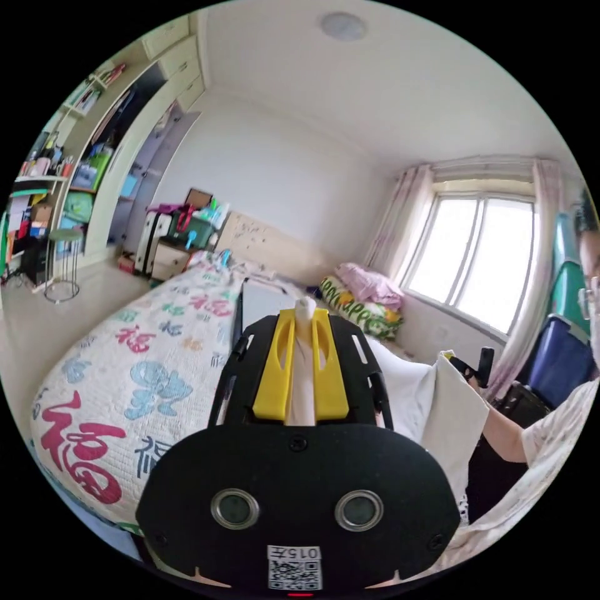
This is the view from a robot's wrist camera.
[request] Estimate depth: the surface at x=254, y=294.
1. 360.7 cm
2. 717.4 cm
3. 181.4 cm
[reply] 3
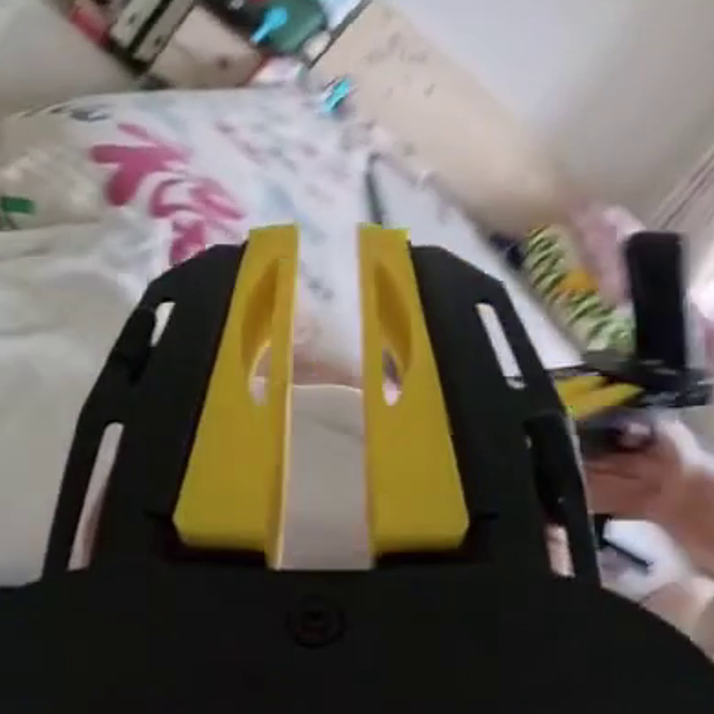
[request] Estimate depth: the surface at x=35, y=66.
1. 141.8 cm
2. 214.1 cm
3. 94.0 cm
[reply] 2
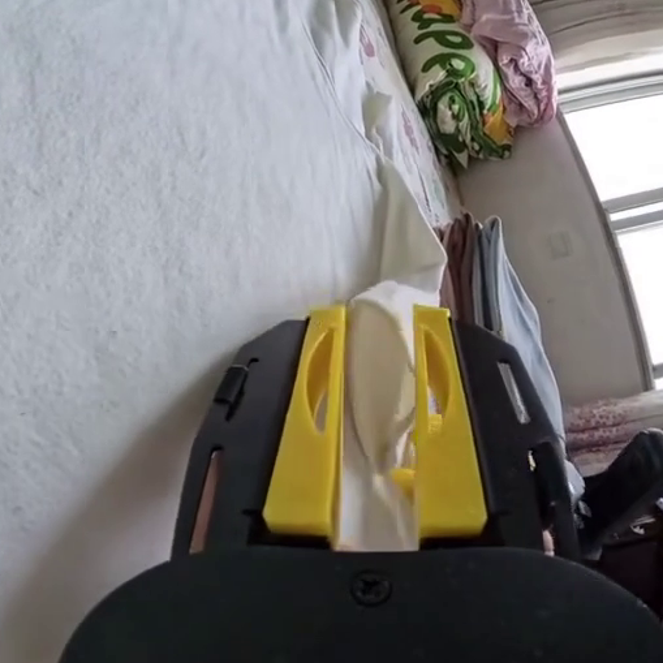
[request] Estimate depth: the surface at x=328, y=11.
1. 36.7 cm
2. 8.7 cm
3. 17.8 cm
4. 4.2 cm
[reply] 1
